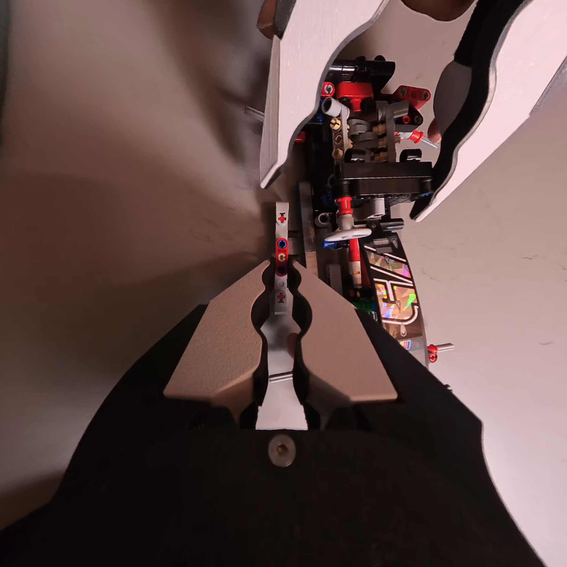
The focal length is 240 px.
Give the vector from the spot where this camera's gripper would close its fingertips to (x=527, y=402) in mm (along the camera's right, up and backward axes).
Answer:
(216, -120, -58)

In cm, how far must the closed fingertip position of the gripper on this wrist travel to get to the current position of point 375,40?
17.2

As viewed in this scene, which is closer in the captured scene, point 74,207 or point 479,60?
point 479,60

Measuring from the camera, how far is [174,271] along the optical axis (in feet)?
0.50

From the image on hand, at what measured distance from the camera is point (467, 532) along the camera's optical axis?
0.130 ft

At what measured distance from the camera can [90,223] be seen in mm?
142

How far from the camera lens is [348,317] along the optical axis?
0.09 meters

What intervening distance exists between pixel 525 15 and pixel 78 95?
0.680 ft

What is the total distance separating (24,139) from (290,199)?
155mm

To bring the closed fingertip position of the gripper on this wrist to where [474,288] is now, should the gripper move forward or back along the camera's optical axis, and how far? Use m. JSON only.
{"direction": "forward", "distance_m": 0.042}

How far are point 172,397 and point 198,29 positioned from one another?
207mm

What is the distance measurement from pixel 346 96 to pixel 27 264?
0.21 meters

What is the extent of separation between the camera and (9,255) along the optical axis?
135 mm

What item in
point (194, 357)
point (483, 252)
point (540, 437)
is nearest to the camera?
point (194, 357)

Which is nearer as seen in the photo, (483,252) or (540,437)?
(483,252)

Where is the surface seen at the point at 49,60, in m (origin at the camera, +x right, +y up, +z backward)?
(-0.132, 0.126, -0.134)

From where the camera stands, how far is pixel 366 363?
7.2cm

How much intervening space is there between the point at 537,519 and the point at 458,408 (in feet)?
1.00

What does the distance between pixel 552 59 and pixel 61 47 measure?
23.4 cm

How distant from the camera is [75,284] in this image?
14.1 centimetres

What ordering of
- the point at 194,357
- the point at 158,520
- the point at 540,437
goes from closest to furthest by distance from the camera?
the point at 158,520 < the point at 194,357 < the point at 540,437

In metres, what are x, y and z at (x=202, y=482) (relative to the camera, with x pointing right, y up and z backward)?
(-0.015, -0.038, -0.045)

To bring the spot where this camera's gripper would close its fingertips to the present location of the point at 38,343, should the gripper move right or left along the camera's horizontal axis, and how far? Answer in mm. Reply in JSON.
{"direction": "left", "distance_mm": 143}

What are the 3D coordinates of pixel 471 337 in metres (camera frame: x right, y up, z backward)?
(0.155, -0.045, -0.196)

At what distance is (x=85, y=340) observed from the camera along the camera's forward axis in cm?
14.4

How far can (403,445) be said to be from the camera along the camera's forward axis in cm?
5.0
